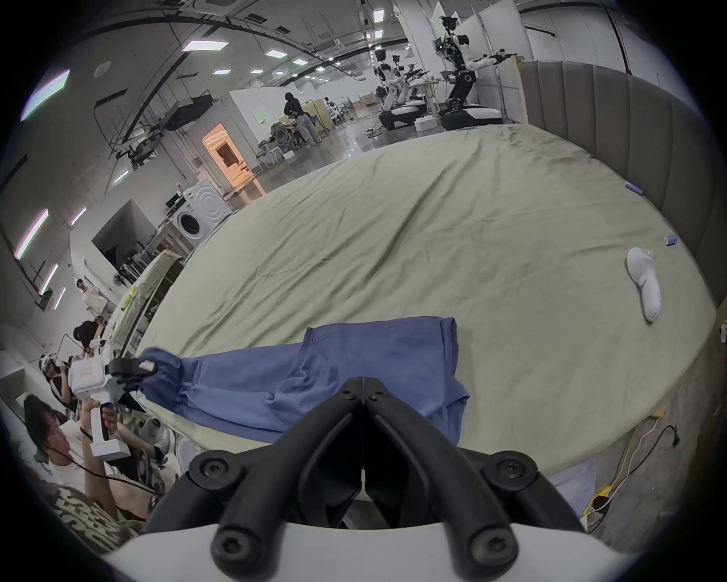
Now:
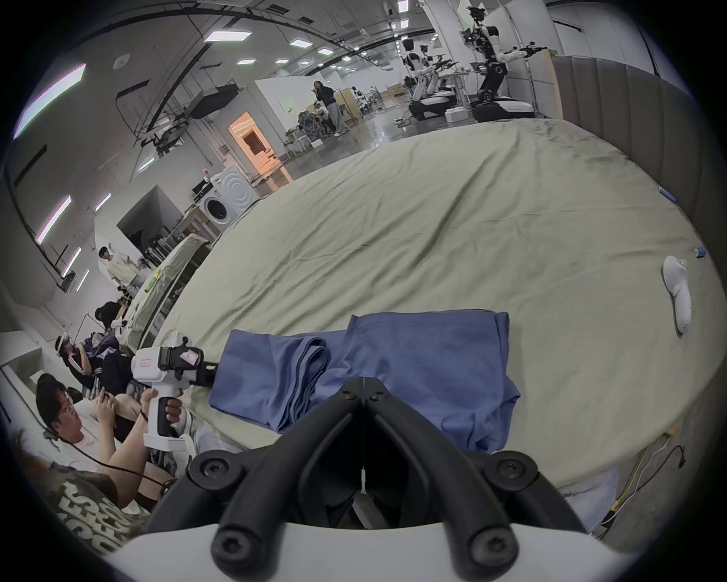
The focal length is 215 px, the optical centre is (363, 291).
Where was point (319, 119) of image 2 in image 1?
[291, 130]
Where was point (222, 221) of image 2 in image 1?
[195, 236]
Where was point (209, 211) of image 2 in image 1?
[182, 226]
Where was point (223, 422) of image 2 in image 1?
[201, 435]
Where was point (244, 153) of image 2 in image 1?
[216, 165]
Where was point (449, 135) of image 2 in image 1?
[413, 145]
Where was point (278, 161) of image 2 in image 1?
[251, 173]
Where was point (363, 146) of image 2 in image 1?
[335, 156]
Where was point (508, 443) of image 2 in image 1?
[460, 443]
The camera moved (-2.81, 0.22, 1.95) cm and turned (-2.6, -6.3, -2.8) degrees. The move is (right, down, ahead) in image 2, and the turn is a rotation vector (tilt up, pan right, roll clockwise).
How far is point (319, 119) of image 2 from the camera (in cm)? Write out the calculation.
In image 1: (291, 130)
Lens distortion: too large to triangulate
Depth ≈ 501.6 cm
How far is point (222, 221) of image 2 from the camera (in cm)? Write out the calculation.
In image 1: (195, 236)
Lens distortion: too large to triangulate
Depth ≈ 258.7 cm
